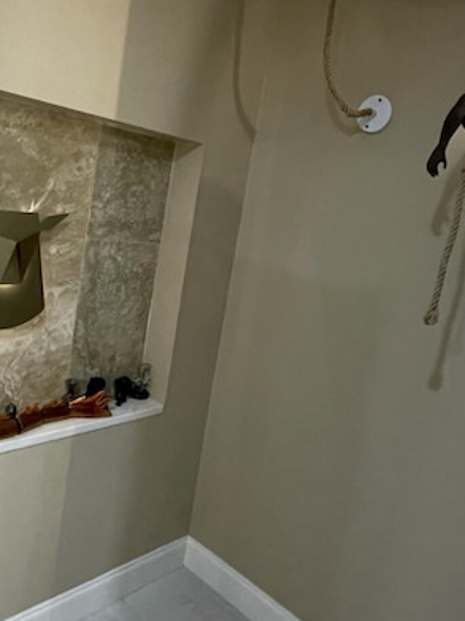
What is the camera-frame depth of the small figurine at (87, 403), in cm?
180.1
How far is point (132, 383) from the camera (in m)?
1.960
